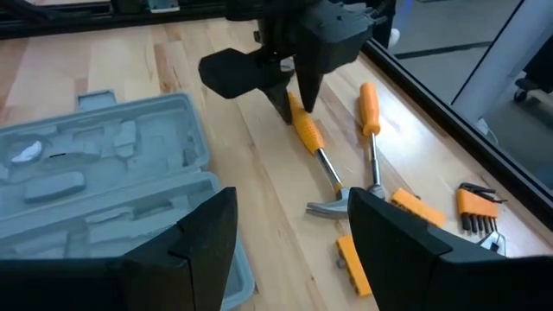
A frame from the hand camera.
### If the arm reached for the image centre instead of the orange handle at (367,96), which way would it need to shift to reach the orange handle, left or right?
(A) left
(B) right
(B)

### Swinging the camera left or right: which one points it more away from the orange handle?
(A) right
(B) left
(B)

